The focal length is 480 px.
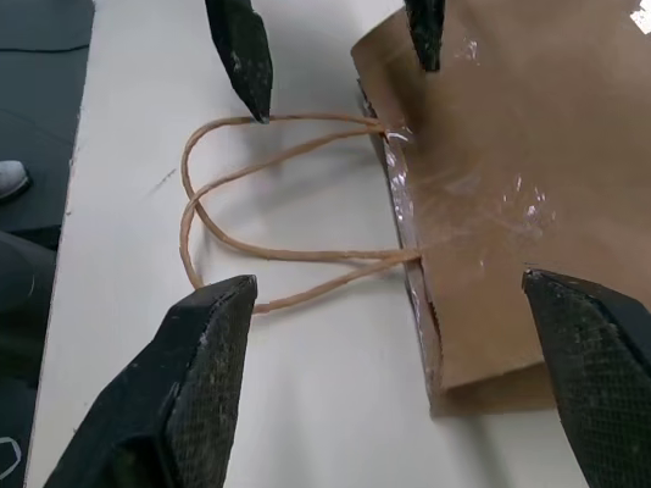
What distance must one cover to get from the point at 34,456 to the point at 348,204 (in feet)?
0.491

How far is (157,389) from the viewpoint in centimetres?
6.3

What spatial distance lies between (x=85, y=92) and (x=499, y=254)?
0.218m

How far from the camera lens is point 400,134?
0.220 meters

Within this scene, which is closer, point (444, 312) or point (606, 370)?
point (606, 370)

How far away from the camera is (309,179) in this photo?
221 mm

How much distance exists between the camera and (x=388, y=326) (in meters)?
0.183

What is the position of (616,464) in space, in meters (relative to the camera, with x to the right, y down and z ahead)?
(0.042, 0.032, 0.067)

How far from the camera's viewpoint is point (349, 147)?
0.764 feet

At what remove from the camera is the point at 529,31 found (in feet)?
0.601

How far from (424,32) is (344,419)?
135 mm

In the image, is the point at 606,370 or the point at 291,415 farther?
the point at 291,415

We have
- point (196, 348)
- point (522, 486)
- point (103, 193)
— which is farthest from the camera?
point (103, 193)

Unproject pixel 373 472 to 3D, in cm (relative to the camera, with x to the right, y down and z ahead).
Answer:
(1.6, 7.5, 15.5)

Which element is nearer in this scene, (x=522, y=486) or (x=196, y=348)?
(x=196, y=348)

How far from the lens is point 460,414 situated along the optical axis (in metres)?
0.166

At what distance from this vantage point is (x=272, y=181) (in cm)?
21.9

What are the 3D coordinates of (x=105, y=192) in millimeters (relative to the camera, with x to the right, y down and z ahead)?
(-98, -23, 217)

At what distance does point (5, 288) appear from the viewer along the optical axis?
1.121 ft

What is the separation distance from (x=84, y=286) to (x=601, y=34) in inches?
8.49

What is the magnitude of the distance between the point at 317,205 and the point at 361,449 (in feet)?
0.336

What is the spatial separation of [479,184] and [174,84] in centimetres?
16.5

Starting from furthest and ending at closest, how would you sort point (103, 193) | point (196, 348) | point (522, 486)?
point (103, 193), point (522, 486), point (196, 348)
